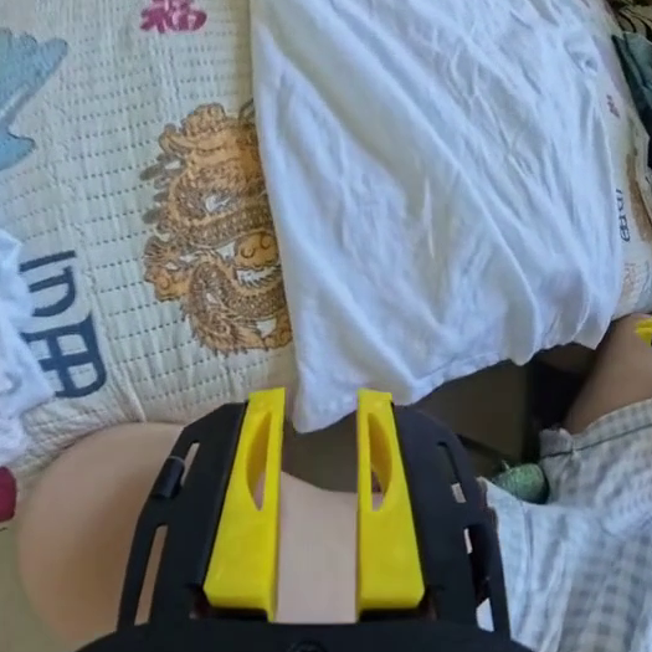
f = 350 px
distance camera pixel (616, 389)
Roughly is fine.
approximately 49 centimetres

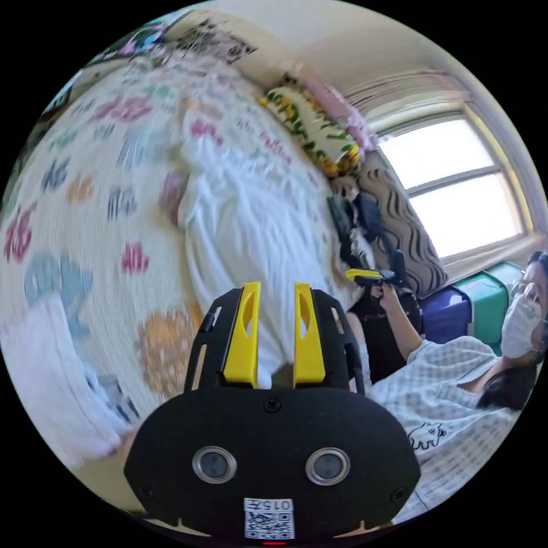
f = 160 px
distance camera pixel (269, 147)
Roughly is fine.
approximately 64 centimetres

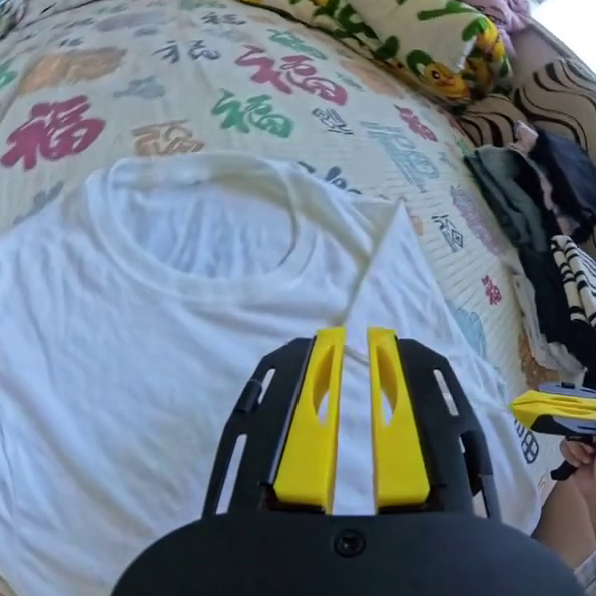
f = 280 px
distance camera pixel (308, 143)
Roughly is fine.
approximately 40 centimetres

